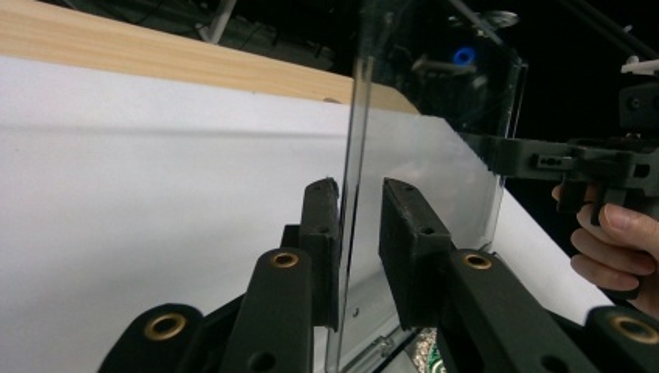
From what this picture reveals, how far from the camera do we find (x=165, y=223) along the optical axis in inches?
6.23

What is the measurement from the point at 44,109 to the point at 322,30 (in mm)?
2502

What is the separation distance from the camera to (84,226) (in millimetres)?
137

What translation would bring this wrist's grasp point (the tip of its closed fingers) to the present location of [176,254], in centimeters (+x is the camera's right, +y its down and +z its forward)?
(-7.9, 2.3, 3.8)

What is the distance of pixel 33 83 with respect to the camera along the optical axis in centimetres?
16.5

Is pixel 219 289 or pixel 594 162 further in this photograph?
pixel 594 162

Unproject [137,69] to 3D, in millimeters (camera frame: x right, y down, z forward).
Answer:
(-143, -88, 249)

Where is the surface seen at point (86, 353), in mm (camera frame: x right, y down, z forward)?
(-81, 56, 111)

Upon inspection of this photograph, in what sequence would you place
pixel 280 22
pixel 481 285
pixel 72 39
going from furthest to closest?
pixel 280 22, pixel 72 39, pixel 481 285

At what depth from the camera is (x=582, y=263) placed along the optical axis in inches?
10.17

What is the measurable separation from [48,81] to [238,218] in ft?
0.387

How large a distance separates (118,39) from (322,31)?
238.5 centimetres

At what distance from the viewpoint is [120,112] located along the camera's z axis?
7.27 inches

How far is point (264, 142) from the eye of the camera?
0.244 meters

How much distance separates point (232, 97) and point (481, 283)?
23.6 centimetres

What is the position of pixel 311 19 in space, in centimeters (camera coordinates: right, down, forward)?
(-12.3, -114.3, 229.7)

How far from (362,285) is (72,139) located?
0.150 meters

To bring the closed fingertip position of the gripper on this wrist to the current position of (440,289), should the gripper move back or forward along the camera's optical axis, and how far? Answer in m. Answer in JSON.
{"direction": "back", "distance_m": 0.038}

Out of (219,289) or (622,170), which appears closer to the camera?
(219,289)

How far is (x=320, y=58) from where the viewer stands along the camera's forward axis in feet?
8.213

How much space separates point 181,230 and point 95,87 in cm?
9.9

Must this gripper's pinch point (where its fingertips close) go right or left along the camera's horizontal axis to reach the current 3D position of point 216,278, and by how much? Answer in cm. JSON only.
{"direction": "left", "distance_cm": 6.2}

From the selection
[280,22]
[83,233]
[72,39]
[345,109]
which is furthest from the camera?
[280,22]

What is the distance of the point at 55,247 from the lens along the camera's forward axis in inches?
4.94

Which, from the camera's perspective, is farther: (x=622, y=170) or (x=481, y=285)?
(x=622, y=170)

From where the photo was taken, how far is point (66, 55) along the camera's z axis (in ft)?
0.714

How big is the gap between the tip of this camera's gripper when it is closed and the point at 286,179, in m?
0.125
